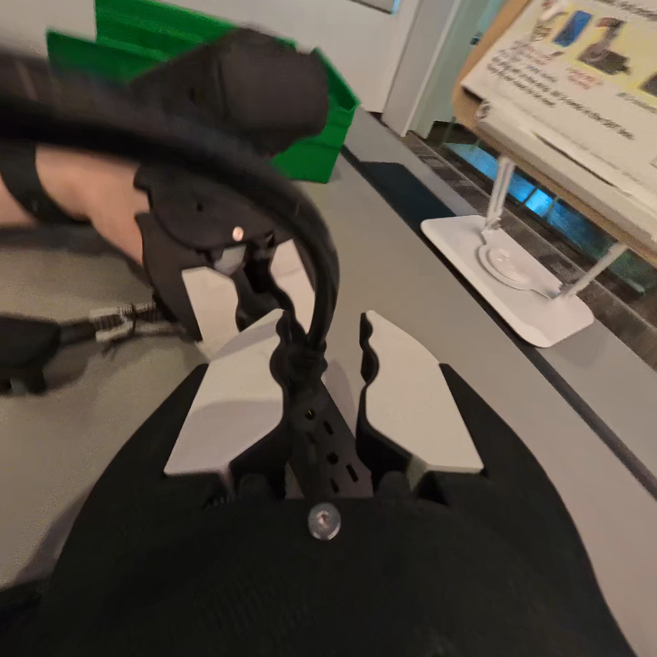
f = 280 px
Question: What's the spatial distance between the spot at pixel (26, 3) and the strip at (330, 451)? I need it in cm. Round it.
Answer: 290cm.

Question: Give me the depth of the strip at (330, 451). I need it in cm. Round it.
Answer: 18cm.

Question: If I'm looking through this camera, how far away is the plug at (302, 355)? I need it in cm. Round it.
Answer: 15cm.

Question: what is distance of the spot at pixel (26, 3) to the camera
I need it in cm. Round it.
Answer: 155cm.

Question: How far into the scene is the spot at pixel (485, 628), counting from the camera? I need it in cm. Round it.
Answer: 4cm.

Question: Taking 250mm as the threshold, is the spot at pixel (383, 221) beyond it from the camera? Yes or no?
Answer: Yes.

